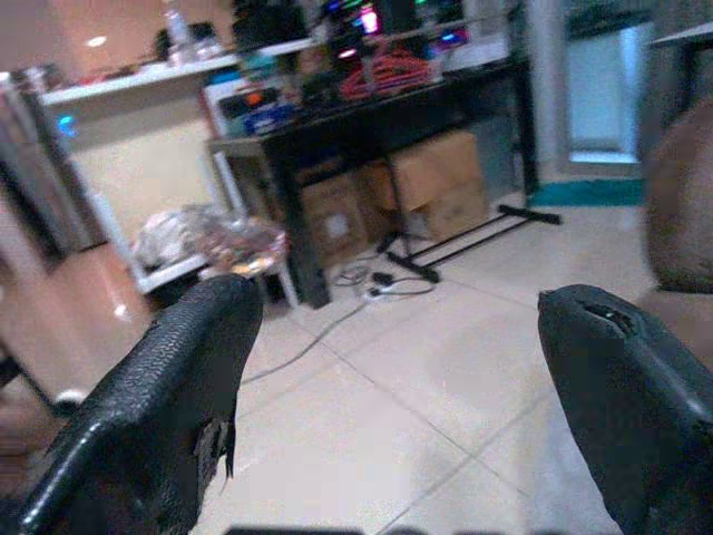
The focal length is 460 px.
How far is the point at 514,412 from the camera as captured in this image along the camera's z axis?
107.8cm

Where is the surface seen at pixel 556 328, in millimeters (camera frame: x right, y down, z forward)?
(38, 12, 88)

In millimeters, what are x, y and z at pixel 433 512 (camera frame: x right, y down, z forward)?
(141, 493, 905)

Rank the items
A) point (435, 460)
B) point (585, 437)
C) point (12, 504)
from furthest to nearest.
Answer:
point (435, 460)
point (585, 437)
point (12, 504)

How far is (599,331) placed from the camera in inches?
2.96

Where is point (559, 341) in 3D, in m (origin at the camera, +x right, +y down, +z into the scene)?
(0.038, 0.015, 0.088)

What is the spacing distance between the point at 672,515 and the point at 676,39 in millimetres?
1240

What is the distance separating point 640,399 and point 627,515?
0.070ft

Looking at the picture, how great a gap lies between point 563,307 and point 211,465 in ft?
0.222

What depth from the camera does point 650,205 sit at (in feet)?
2.388

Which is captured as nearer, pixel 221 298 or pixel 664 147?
pixel 221 298

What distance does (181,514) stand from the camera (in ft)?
0.210

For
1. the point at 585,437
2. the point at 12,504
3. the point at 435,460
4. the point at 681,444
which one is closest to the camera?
the point at 12,504

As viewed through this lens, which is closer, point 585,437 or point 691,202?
point 585,437

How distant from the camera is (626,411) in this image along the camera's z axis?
7.3cm

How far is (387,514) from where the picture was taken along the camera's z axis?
923 mm

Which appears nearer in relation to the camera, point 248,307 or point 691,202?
point 248,307

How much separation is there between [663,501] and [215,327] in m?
0.073

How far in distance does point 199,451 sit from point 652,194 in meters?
0.831

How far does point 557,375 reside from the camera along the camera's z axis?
95mm

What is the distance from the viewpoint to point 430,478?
3.190 feet

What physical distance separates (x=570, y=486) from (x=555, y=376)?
57.7cm

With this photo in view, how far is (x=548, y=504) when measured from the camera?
616mm
